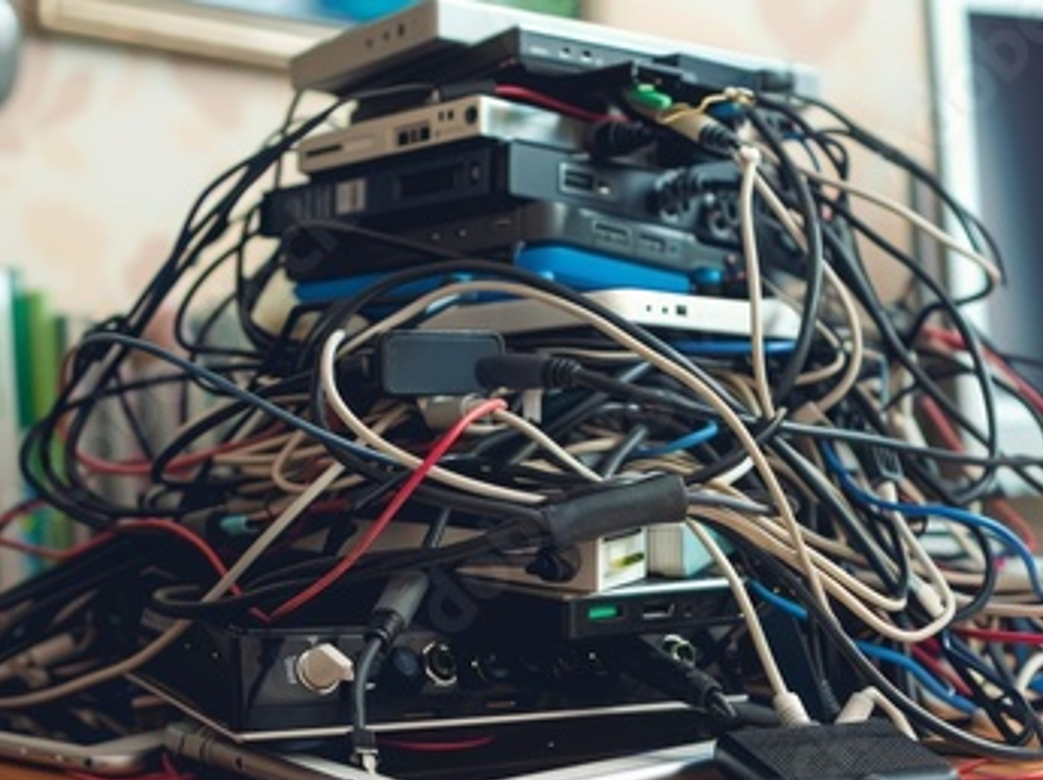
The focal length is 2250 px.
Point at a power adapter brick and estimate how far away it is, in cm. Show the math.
Position in the image: (835, 772)
Endpoints: (718, 763), (956, 778)
Apparent size = sqrt((956 - 718)^2 + (778 - 763)^2) = 238 px
Real size ≈ 7.9 cm
Depth = focal length * real size / apparent size = 2250 * 7.9 / 238 = 74.7 cm
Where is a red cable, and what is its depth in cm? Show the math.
Position in the image: (388, 509)
Endpoints: (273, 621), (491, 400)
Apparent size = sqrt((491 - 273)^2 + (621 - 400)^2) = 310 px
Real size ≈ 10.9 cm
Depth = focal length * real size / apparent size = 2250 * 10.9 / 310 = 79.1 cm
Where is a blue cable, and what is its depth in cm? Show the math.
Position in the image: (875, 651)
Endpoints: (748, 585), (974, 708)
Apparent size = sqrt((974 - 748)^2 + (708 - 585)^2) = 257 px
Real size ≈ 10.0 cm
Depth = focal length * real size / apparent size = 2250 * 10.0 / 257 = 87.5 cm
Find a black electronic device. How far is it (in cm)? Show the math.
Position in the image: (406, 678)
Endpoints: (134, 678), (733, 672)
Apparent size = sqrt((733 - 134)^2 + (678 - 672)^2) = 599 px
Real size ≈ 21.4 cm
Depth = focal length * real size / apparent size = 2250 * 21.4 / 599 = 80.4 cm
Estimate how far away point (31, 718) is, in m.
0.922
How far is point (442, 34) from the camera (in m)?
0.932
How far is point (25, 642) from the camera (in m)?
0.927
